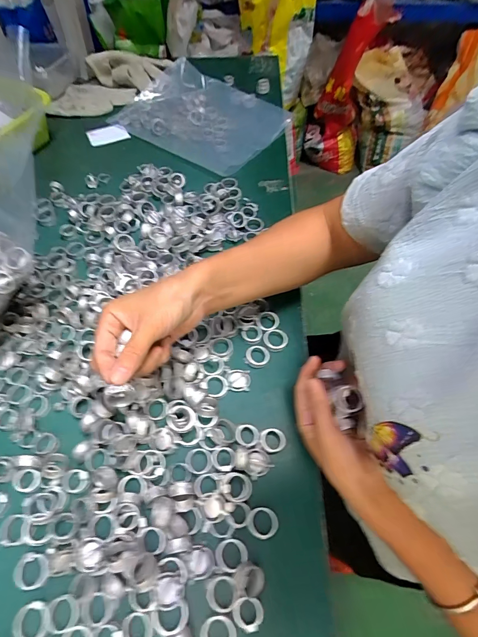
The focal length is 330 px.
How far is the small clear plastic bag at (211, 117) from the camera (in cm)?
64.2
